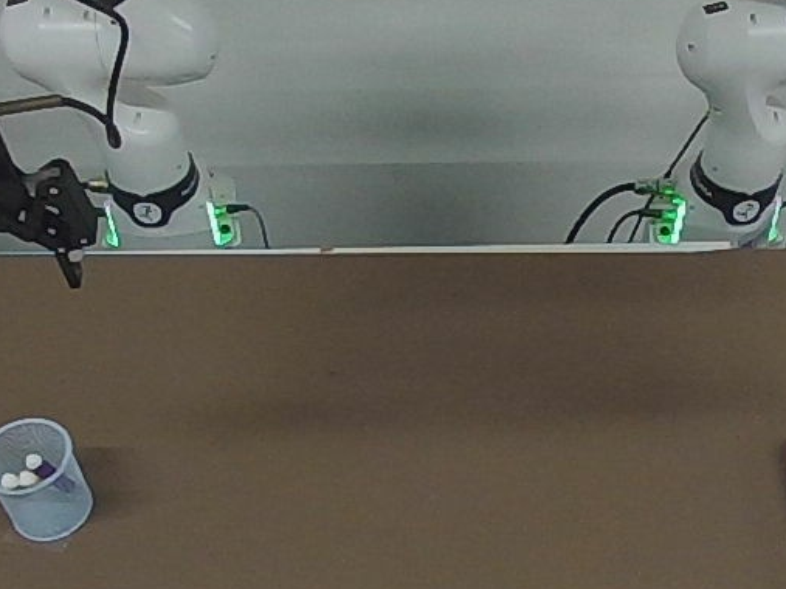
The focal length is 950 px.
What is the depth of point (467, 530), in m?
1.003
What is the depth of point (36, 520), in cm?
97.7
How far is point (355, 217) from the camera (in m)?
2.018
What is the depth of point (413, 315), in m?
1.174
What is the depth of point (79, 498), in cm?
99.9
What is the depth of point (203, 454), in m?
1.051
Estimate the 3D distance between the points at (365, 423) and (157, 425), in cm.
23.4
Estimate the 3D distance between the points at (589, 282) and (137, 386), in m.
0.570
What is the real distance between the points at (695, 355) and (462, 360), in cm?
28.0
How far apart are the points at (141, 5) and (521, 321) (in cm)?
55.9
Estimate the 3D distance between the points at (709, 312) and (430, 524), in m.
0.460
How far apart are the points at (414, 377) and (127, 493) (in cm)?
34.5
